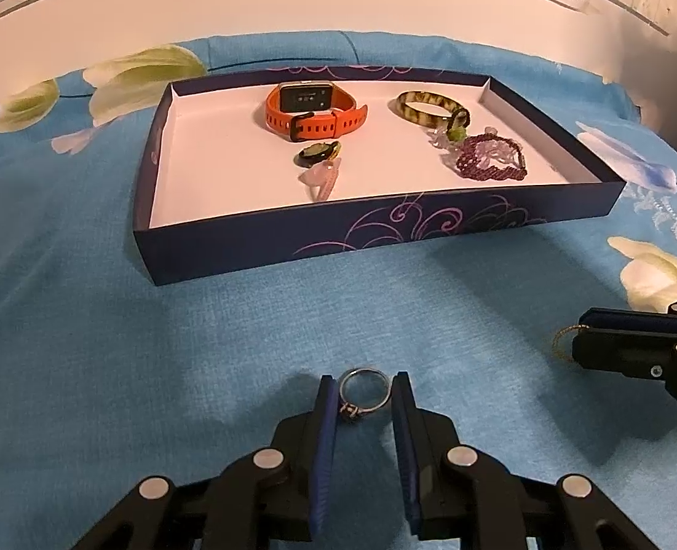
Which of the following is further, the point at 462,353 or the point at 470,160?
the point at 470,160

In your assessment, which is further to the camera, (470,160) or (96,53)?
(96,53)

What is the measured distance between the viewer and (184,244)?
0.473 feet

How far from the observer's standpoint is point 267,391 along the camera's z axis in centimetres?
12.8

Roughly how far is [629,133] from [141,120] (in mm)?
574

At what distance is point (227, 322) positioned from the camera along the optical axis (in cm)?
14.6

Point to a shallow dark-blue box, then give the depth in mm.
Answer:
(377, 238), 176 mm

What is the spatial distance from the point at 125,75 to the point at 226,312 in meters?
0.29

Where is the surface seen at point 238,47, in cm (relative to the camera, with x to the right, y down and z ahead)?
(-9.8, -21.8, 30.6)

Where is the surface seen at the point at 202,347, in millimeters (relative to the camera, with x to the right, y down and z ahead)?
(-53, 27, 137)

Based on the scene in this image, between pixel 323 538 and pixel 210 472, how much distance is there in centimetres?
4.2

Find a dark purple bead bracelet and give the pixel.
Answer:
(491, 164)

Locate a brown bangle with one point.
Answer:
(430, 106)

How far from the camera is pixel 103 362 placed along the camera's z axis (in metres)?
0.13

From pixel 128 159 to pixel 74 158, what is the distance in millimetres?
57

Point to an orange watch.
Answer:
(313, 109)

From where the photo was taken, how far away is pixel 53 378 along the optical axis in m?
0.12

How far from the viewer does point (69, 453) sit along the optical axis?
0.10 metres

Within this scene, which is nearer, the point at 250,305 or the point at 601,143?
the point at 250,305

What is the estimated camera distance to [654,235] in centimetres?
22.0

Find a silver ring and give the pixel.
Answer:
[366, 392]

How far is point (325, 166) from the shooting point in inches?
8.19

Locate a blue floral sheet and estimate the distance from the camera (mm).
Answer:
[51, 324], 134 mm
